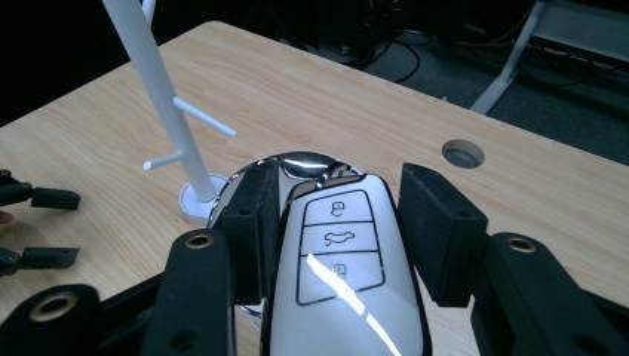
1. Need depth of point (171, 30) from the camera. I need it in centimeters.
about 106.0 cm
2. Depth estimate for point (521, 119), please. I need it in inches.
about 56.3 in
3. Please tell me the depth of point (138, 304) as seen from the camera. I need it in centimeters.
about 6.7 cm
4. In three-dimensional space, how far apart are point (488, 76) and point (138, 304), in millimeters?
about 1886 mm
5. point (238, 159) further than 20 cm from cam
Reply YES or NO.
YES
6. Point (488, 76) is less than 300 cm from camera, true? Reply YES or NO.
YES
